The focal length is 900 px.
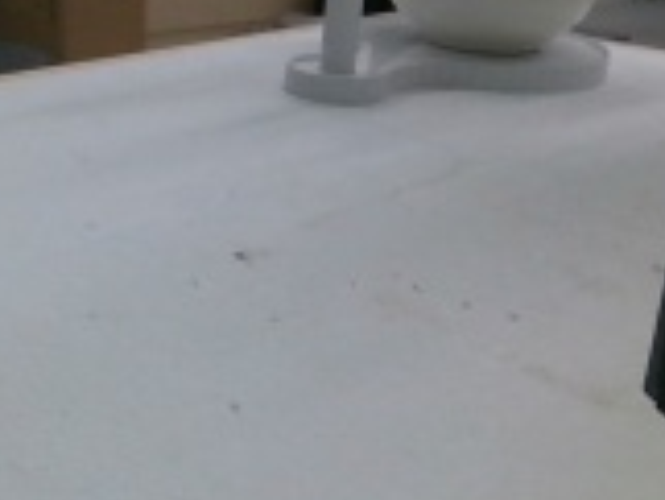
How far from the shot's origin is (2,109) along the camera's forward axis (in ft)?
1.477

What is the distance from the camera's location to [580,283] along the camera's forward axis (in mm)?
328

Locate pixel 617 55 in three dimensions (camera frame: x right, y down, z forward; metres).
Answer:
(0.204, -0.145, 0.712)

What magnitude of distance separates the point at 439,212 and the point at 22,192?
0.168m

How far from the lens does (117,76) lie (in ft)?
1.755

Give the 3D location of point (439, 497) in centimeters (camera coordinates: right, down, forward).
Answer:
(2.1, 5.3, 20.7)

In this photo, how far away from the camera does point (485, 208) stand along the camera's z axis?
0.384 m

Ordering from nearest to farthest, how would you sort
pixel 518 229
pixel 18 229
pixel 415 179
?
1. pixel 18 229
2. pixel 518 229
3. pixel 415 179

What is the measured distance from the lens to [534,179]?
1.411 ft

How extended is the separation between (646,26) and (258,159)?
449.3 cm

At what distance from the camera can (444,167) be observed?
43.2 centimetres

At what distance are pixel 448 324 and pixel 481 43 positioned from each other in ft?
1.108

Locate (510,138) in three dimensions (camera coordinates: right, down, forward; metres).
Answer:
(0.088, -0.058, 0.488)

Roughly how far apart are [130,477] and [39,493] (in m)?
0.020

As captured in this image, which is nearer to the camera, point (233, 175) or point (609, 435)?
point (609, 435)

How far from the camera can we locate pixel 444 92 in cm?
56.2

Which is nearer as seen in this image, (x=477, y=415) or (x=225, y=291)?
(x=477, y=415)

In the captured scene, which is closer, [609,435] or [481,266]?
[609,435]

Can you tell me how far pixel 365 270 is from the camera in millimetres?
315

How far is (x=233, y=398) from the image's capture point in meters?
0.230

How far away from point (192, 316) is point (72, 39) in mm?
2054

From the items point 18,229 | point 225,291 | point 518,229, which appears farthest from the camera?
point 518,229

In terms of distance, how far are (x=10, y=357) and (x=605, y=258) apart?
21.8 centimetres
